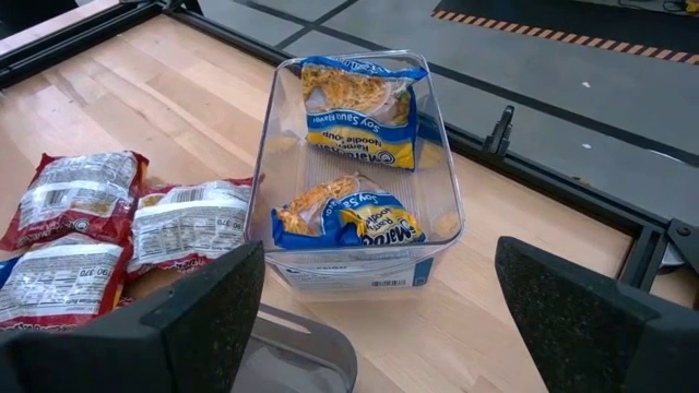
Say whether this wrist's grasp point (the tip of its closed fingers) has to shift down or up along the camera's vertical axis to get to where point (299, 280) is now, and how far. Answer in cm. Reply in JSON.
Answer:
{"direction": "down", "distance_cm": 5.0}

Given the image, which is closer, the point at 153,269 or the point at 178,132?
the point at 153,269

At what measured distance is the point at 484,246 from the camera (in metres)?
0.338

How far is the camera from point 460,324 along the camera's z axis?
29.7 cm

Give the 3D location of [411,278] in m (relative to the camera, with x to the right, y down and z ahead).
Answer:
(0.052, 0.070, 0.298)

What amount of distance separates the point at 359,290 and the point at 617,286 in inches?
10.30

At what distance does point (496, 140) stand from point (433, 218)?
0.374 ft

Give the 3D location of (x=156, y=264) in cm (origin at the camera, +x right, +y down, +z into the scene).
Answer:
(-17.7, 6.3, 32.5)

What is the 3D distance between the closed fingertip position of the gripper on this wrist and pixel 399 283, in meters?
0.209

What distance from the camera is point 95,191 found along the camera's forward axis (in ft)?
1.208

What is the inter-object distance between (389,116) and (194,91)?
336mm

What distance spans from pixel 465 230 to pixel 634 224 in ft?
0.486

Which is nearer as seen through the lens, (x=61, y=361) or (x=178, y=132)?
(x=61, y=361)

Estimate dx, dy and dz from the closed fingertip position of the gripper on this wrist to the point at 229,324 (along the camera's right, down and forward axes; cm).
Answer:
(-3.8, 1.1, -2.8)

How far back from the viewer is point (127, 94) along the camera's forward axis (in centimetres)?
54.3

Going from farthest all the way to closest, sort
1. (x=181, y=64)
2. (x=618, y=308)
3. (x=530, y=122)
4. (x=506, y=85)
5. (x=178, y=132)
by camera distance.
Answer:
(x=506, y=85) → (x=530, y=122) → (x=181, y=64) → (x=178, y=132) → (x=618, y=308)

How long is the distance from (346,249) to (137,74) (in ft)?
1.758

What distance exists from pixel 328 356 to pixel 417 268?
0.327 ft

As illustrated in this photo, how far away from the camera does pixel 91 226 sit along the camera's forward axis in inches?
13.83

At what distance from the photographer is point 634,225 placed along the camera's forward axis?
321mm

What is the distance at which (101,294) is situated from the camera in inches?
11.51

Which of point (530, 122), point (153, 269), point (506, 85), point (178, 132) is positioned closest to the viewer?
point (153, 269)

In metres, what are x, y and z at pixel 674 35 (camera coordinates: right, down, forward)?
(1.781, -0.878, 1.927)

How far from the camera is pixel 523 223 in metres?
0.348

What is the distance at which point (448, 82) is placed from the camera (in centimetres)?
187.6

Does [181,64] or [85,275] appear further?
[181,64]

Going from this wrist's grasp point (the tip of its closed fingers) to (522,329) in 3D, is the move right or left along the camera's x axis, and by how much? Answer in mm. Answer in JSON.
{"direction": "right", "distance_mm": 35}
